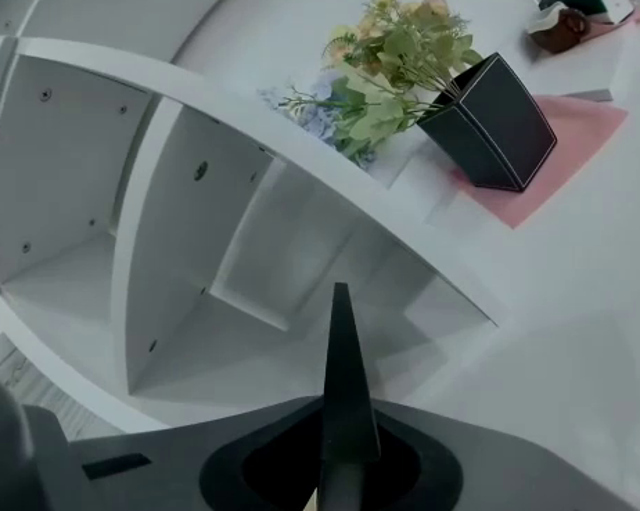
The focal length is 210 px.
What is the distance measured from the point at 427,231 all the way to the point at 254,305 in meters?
0.356

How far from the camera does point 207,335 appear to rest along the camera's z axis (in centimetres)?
27.9

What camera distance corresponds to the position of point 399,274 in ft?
0.922

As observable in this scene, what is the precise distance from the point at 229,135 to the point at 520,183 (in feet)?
0.918

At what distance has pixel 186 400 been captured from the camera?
18.2 centimetres

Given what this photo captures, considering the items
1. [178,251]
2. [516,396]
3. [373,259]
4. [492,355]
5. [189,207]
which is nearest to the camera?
[516,396]

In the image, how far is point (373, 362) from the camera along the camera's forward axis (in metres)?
0.228

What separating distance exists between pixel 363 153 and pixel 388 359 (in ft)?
0.818

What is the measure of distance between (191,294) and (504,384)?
0.363 metres

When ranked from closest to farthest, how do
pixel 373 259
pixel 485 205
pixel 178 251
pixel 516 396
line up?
pixel 516 396
pixel 178 251
pixel 485 205
pixel 373 259

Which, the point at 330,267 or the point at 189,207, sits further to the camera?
the point at 330,267

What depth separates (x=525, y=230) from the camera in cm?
14.6

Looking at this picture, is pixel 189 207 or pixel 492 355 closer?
pixel 492 355

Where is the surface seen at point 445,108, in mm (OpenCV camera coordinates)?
(117, -151, 169)

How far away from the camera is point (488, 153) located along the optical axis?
170mm

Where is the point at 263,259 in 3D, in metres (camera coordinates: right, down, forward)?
(-0.099, 0.006, 0.368)

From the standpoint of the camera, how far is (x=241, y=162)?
0.216 meters

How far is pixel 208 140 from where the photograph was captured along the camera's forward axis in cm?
13.4

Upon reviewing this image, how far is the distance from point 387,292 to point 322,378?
0.628ft

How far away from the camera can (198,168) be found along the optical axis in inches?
5.67

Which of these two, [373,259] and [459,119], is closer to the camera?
[459,119]

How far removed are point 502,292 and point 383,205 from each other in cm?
13.9

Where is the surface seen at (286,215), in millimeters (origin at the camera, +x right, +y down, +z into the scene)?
(-56, -66, 346)
